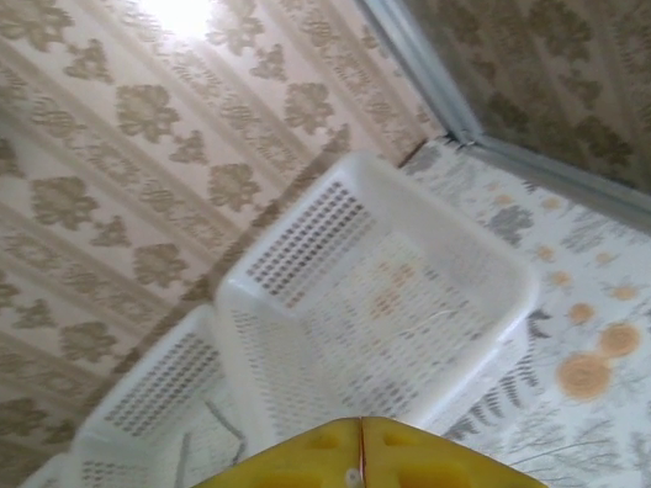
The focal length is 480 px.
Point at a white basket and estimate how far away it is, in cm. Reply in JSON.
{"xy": [374, 301], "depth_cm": 57.2}
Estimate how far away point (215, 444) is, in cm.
60.0
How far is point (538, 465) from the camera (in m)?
0.371
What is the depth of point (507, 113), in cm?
59.6
